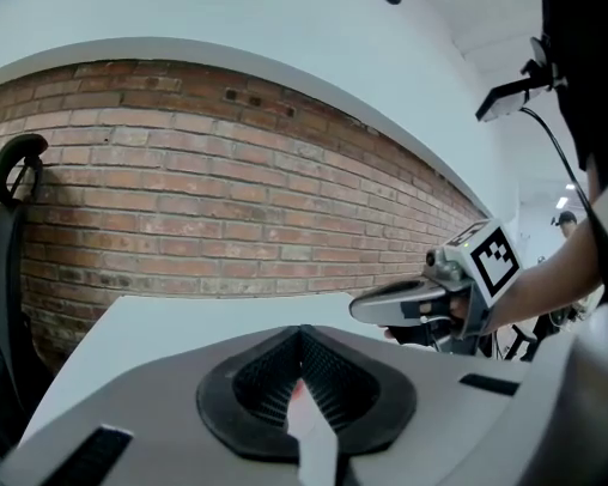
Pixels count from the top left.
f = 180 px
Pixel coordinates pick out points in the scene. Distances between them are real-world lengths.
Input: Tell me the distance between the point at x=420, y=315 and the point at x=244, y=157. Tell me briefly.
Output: 54.9 cm
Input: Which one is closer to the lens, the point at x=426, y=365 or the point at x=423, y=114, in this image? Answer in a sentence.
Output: The point at x=426, y=365 sits closer.
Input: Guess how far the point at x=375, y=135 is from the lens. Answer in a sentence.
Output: It's 69.0 cm away.
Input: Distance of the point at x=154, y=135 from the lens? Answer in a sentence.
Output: I'd estimate 36.5 cm.
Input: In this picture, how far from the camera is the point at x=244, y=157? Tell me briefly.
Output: Somewhere near 48.9 cm.
